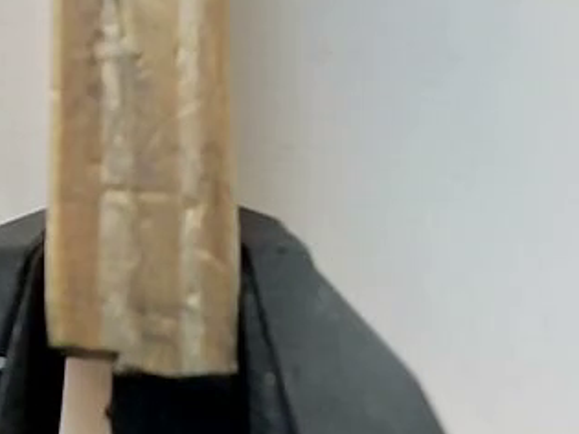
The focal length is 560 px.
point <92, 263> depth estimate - 64 mm.
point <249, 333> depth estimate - 66 mm.
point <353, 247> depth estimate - 97 mm.
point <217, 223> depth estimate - 68 mm.
